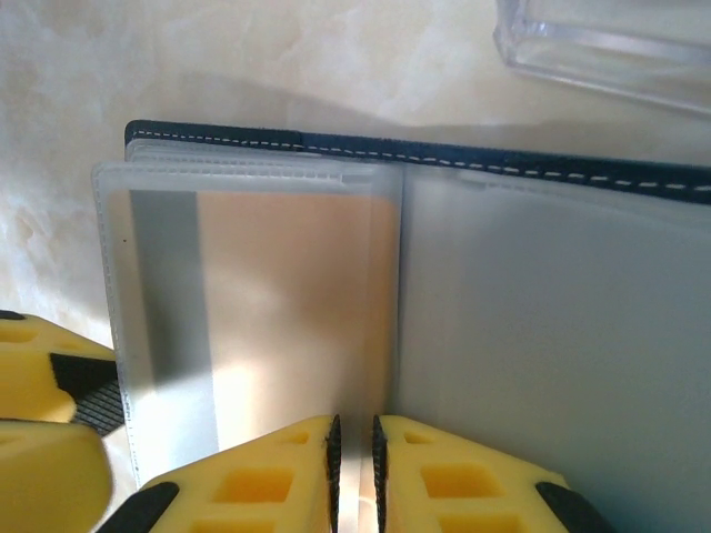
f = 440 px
Measured in 3D, the distance from the holder at [223, 139] to the tan-orange credit card at [294, 301] is 49 mm.
In this image, the depth of the holder at [223, 139] is roughly 106 mm.
The tan-orange credit card at [294, 301] appears at a camera distance of 83 mm.
The distance from the camera to the spot at [339, 344] comes out to 84 mm.
The segment joining the spot at [339, 344] and the spot at [596, 218] has a length of 49 mm.
The camera is separated from the spot at [212, 285] by 87 mm.
Going straight from the spot at [576, 202] to the spot at [190, 512] covers 73 mm.
